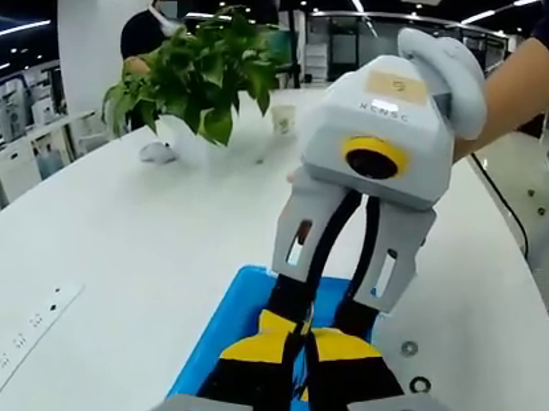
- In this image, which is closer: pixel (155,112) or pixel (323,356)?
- Pixel (323,356), I think.
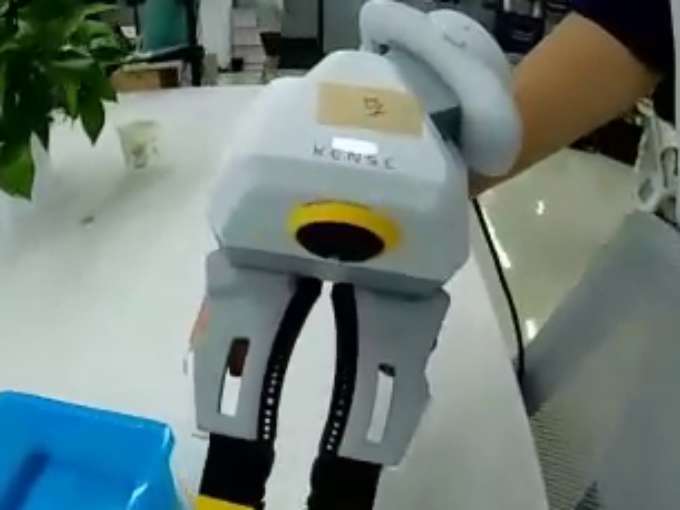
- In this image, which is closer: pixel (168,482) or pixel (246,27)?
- Pixel (168,482), I think.
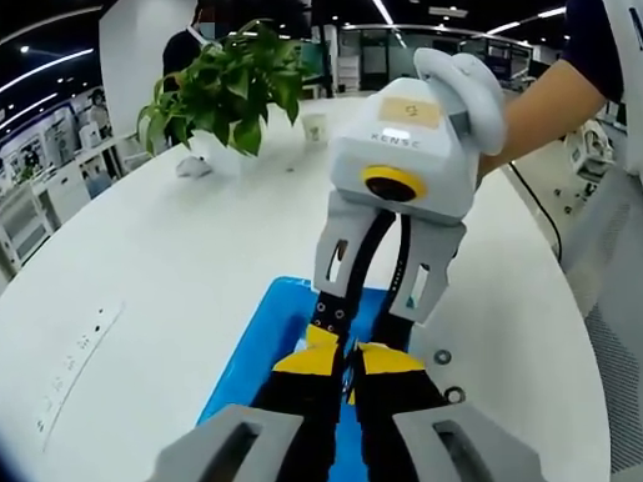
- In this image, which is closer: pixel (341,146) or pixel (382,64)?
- Pixel (341,146), I think.
